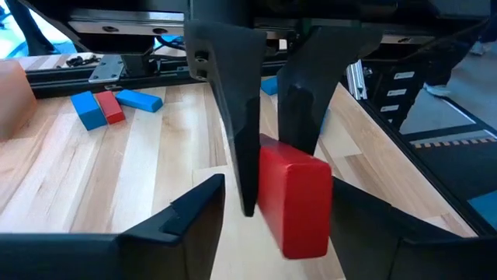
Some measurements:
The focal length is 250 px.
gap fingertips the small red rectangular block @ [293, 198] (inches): 1.4
